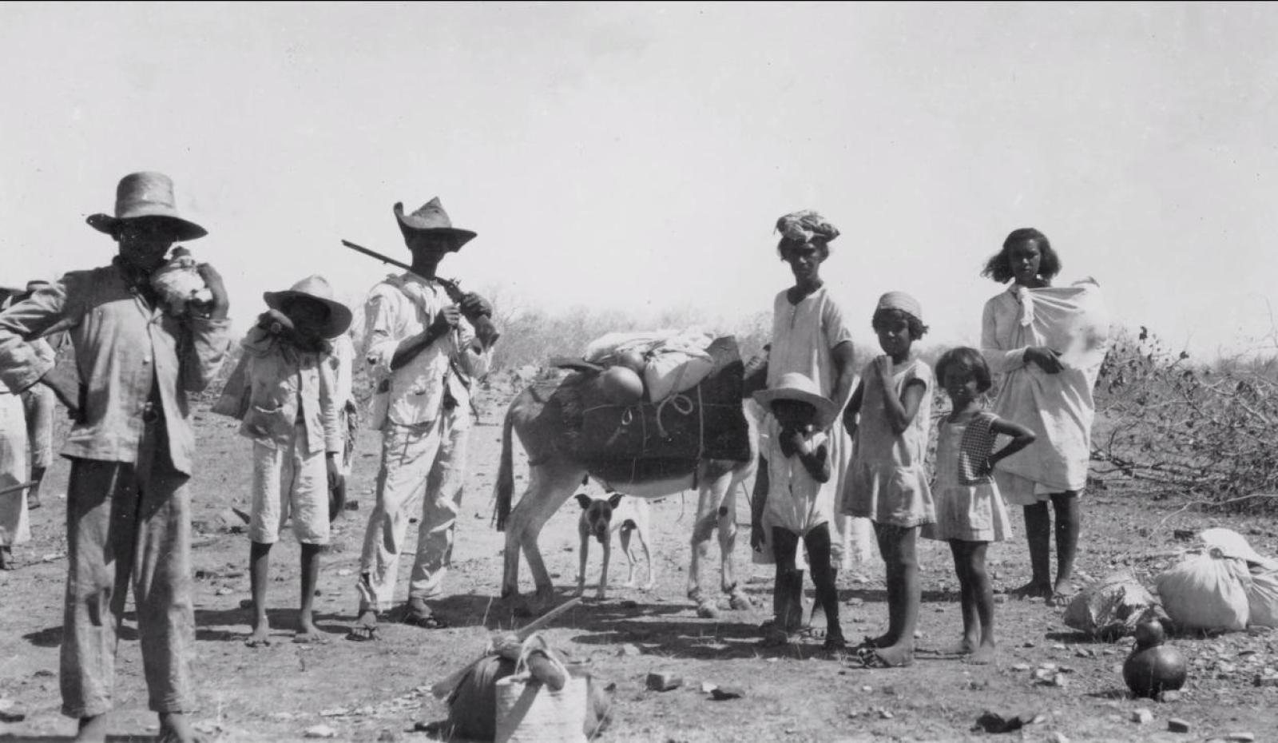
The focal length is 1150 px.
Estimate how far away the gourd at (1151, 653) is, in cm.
505.9
